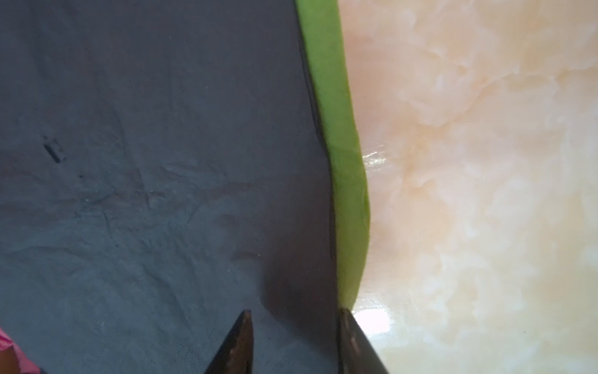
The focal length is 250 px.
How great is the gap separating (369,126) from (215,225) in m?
0.09

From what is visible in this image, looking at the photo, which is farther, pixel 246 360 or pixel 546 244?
pixel 546 244

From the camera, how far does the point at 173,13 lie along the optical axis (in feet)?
0.31

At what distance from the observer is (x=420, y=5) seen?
122 millimetres

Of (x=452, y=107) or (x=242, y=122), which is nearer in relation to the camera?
(x=242, y=122)

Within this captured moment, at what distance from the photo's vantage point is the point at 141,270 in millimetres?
116

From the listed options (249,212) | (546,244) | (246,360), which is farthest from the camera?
(546,244)

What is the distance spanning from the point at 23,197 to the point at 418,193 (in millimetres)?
191

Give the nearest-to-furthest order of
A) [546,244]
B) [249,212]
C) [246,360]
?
[246,360] < [249,212] < [546,244]

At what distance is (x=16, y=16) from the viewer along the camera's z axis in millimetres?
96

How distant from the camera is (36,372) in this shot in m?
0.14

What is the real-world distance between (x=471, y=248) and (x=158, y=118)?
0.17m

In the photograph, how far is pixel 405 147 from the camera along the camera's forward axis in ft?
0.44

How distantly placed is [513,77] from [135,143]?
180mm

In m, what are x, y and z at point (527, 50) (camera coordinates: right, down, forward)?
(0.111, -0.062, 0.121)

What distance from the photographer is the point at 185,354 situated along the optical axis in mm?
122

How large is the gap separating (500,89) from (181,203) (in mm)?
163

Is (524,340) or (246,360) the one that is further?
(524,340)

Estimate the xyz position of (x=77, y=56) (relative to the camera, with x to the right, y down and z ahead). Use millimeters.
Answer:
(-91, -50, 99)

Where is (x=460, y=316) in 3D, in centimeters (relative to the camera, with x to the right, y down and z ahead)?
(9.4, 7.0, 14.9)

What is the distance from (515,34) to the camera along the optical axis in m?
0.12

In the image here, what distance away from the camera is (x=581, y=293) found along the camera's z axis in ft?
0.46

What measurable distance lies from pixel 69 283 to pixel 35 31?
10.3cm
